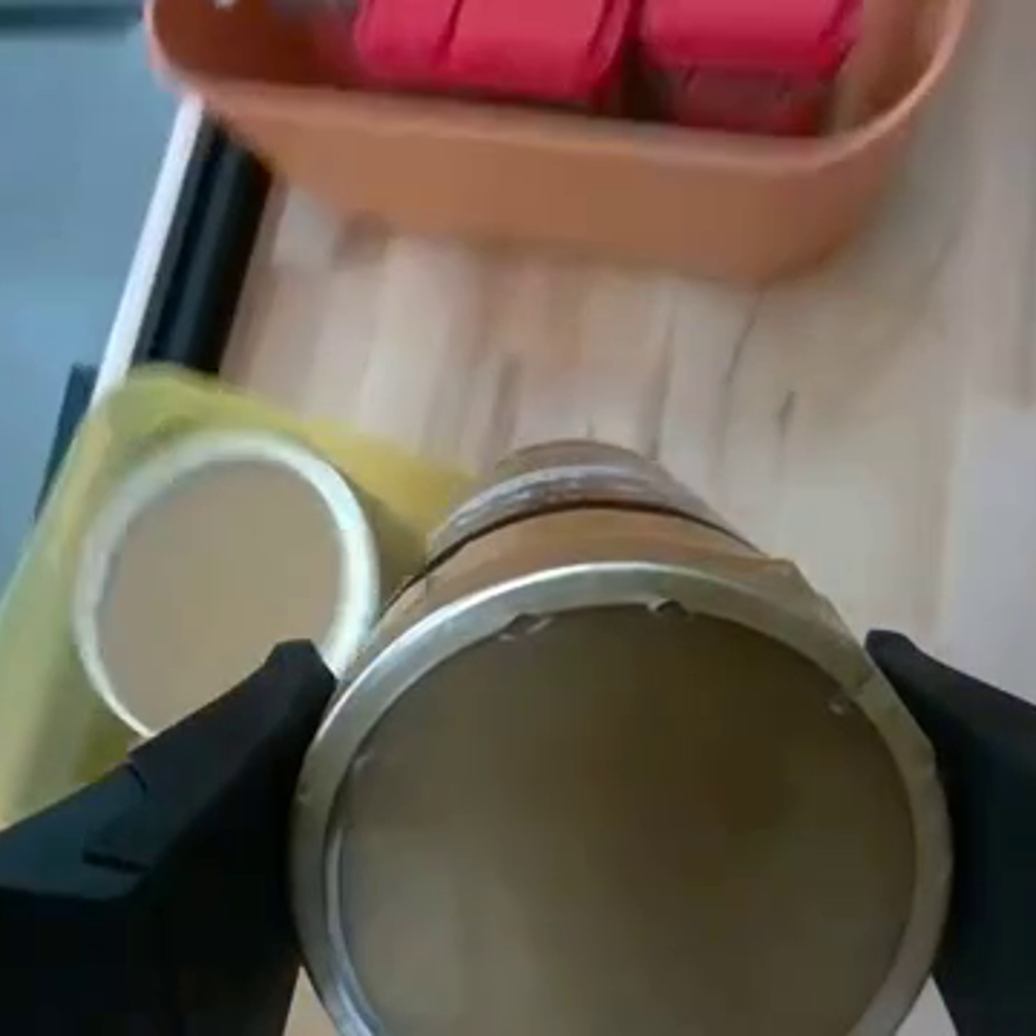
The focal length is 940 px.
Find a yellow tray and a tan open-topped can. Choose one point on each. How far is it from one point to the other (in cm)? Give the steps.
Yellow tray: pixel (30, 738), depth ≈ 24.0 cm
Tan open-topped can: pixel (620, 830), depth ≈ 8.2 cm
Difference across the image ≈ 13.6 cm
Depth difference = 24.0 - 8.2 = 15.8 cm
Straight-line distance = sqrt(difference across the image^2 + depth difference^2) = sqrt(13.6^2 + 15.8^2) = 20.8 cm
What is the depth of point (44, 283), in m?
1.415
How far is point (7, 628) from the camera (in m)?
0.238
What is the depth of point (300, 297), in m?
0.308
